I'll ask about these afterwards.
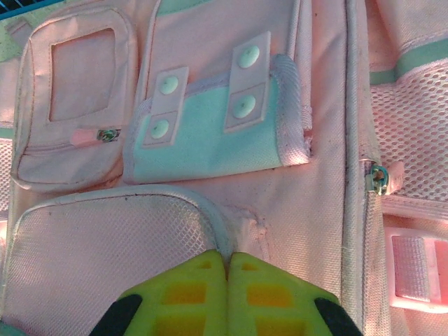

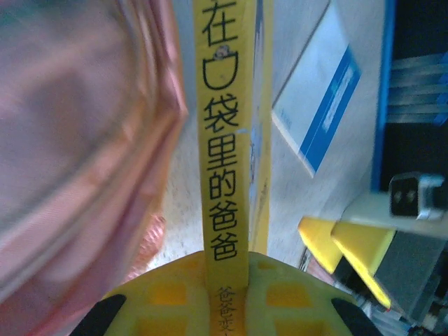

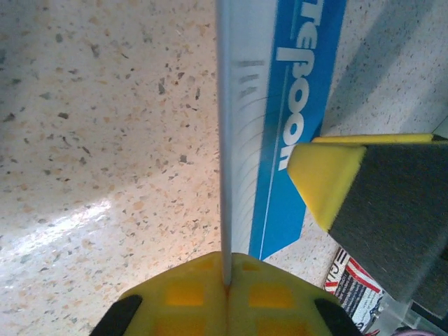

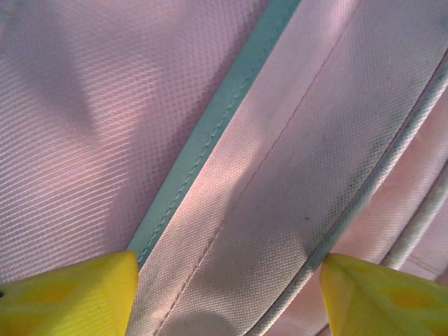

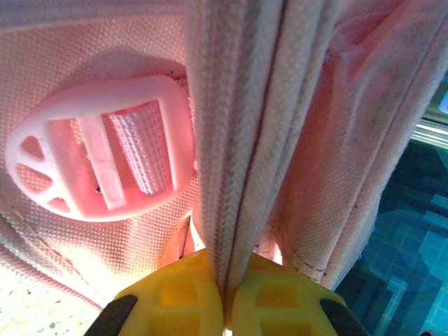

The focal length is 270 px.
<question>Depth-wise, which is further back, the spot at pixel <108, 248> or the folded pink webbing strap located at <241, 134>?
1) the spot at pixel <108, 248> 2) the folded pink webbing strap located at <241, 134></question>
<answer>1)</answer>
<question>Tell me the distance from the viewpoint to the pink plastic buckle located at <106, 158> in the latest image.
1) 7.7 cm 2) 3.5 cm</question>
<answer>1)</answer>
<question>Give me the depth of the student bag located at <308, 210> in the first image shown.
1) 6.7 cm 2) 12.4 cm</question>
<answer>2)</answer>
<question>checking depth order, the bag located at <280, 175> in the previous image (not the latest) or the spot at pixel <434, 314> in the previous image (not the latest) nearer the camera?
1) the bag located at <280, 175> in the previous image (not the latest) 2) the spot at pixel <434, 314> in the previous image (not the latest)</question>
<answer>2)</answer>
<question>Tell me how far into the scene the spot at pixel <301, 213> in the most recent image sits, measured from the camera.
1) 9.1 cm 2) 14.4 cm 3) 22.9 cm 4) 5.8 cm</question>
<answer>1)</answer>
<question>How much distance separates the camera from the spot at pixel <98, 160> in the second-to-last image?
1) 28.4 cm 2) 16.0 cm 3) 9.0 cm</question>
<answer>3)</answer>
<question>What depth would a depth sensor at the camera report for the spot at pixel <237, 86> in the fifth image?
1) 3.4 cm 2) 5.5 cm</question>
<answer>2)</answer>
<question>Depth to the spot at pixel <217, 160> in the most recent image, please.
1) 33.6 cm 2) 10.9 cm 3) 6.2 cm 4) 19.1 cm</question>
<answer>3)</answer>
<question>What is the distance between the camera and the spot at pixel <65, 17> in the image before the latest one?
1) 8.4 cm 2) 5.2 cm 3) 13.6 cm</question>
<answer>1)</answer>
